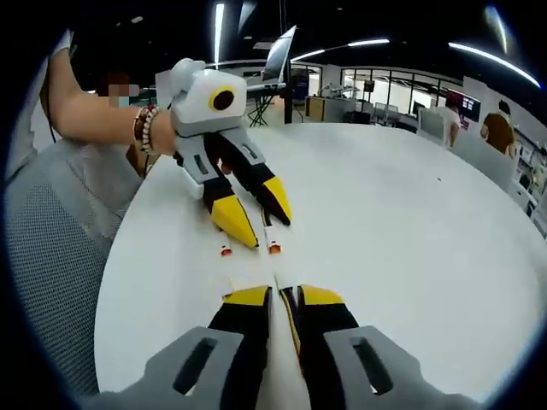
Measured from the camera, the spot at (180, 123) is 14 cm away.
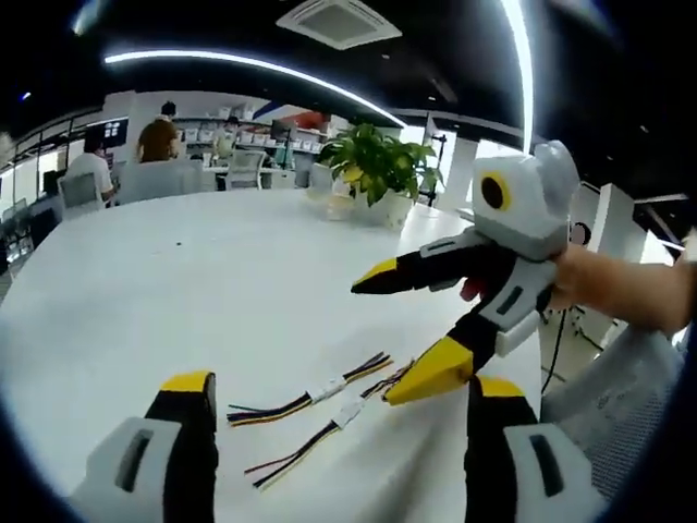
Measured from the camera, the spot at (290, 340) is 22 cm away.
